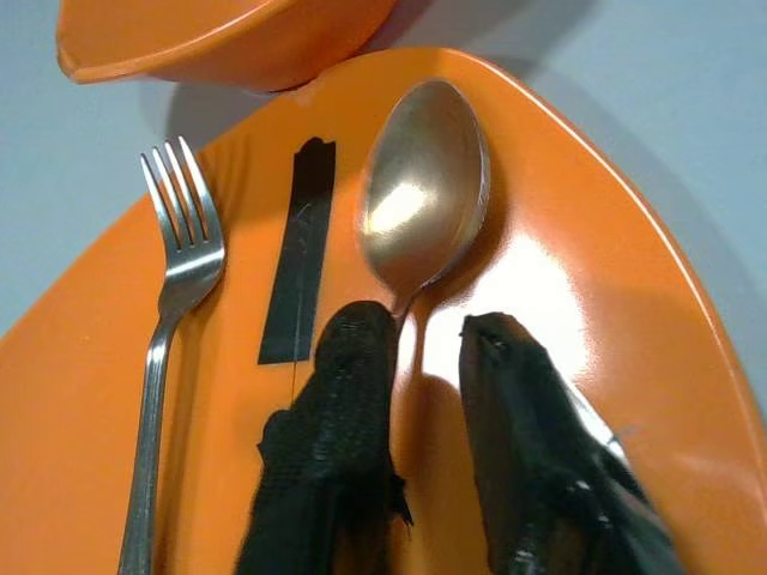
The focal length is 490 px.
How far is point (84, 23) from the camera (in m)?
0.168
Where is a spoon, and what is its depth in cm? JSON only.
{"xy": [422, 193], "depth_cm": 11.2}
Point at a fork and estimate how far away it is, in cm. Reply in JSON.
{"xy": [168, 312], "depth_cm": 15.5}
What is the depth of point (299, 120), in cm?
16.2
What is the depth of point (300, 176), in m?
0.154
